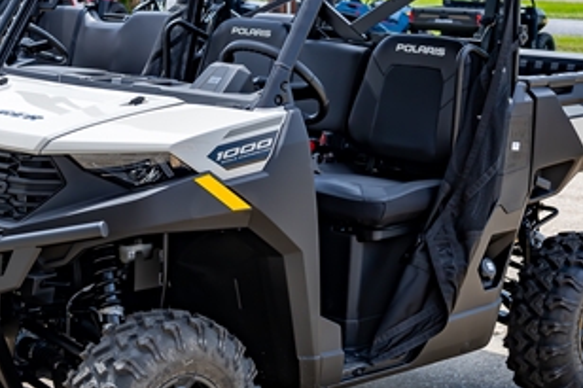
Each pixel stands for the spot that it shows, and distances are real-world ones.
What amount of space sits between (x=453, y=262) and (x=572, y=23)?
25621 mm

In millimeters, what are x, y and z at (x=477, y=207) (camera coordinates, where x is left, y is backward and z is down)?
(-713, -5822, 50)

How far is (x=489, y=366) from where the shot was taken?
23.4 feet

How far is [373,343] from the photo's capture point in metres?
5.71

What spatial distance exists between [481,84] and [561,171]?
74cm

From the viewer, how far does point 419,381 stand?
6844mm

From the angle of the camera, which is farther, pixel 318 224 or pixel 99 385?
pixel 318 224

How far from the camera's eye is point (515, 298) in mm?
6326

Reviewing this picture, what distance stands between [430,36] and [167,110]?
4.95ft

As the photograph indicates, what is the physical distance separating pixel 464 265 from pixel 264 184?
3.88 feet

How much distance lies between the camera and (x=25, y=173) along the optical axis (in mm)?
4713

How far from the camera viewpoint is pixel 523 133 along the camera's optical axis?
5970mm

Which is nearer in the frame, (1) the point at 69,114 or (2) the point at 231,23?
(1) the point at 69,114

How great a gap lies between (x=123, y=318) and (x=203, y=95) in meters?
0.82

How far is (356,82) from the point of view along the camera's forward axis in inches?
247

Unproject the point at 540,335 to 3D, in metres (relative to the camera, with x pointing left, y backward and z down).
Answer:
(-1.01, -6.22, 0.58)

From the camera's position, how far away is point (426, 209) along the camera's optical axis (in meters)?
5.81

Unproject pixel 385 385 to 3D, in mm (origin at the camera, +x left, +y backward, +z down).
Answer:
(-416, -6761, 852)

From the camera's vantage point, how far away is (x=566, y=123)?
20.5 feet

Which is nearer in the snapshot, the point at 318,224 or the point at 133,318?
the point at 133,318

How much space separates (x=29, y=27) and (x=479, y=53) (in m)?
1.82
